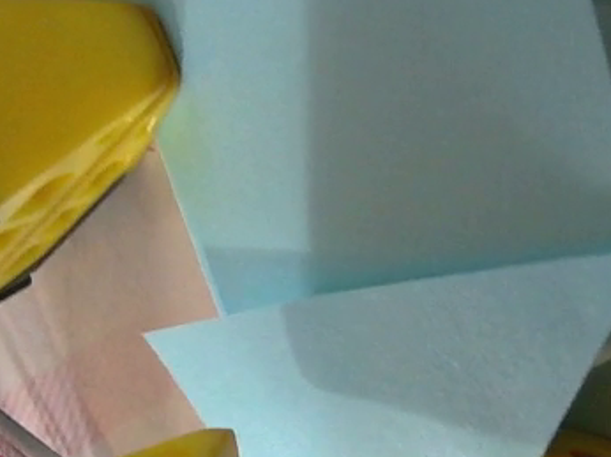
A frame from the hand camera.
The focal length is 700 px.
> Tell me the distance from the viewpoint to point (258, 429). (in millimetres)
127 millimetres from the camera.
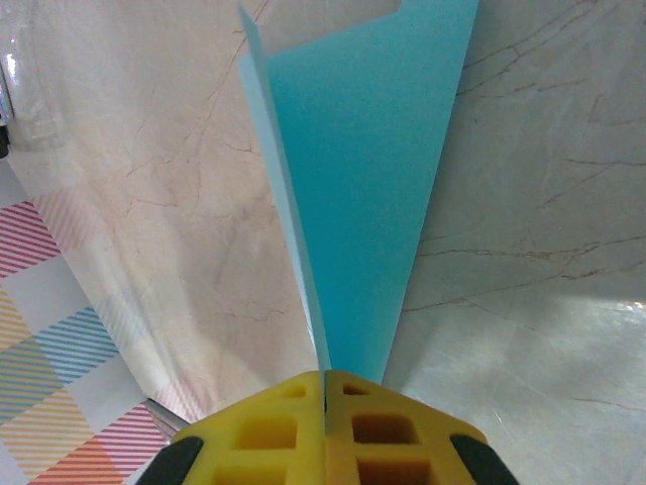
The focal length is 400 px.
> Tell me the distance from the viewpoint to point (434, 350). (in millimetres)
126 millimetres from the camera.
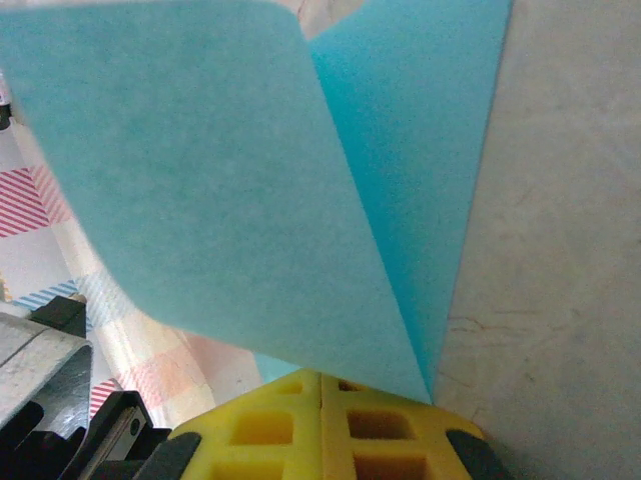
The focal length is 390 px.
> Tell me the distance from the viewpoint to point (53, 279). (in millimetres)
573 millimetres from the camera.
